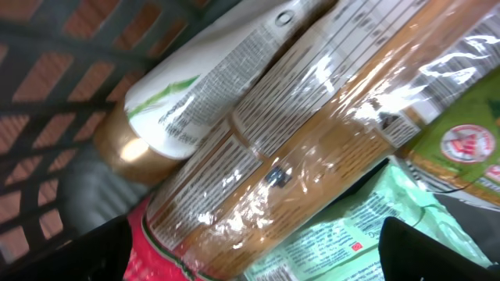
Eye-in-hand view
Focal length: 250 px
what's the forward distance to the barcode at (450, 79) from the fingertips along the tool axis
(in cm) 2.1 cm ahead.
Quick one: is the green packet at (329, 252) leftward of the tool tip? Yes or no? no
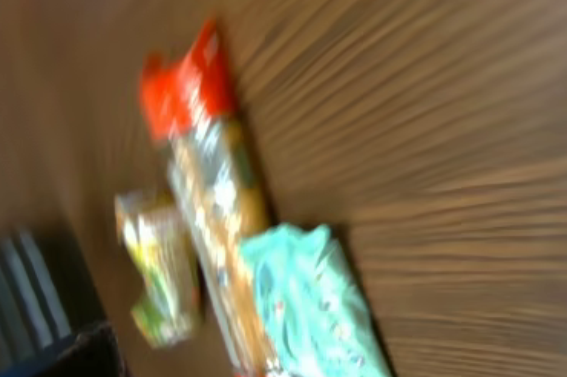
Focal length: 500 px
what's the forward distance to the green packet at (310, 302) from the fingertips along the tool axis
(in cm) 17.4 cm ahead.
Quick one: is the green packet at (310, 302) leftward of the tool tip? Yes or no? yes
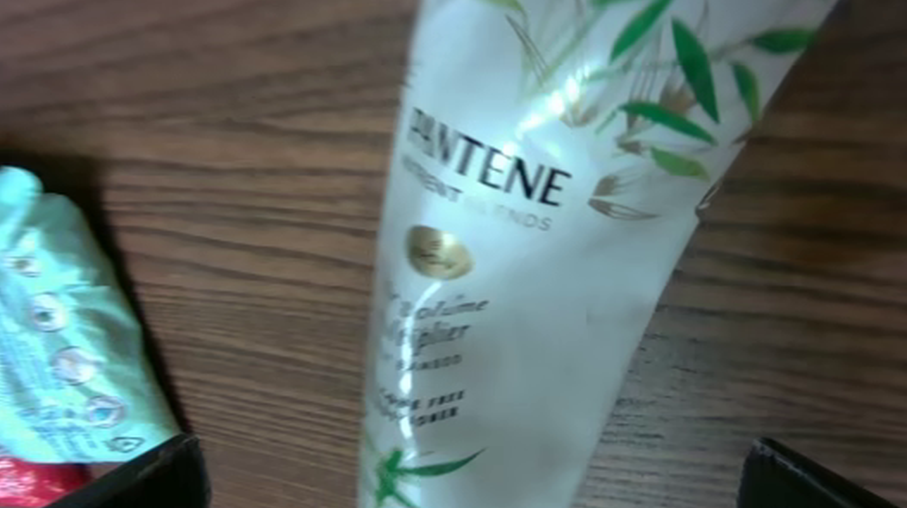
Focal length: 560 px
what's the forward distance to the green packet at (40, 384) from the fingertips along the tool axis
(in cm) 7.2 cm ahead.
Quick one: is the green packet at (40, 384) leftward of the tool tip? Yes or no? yes
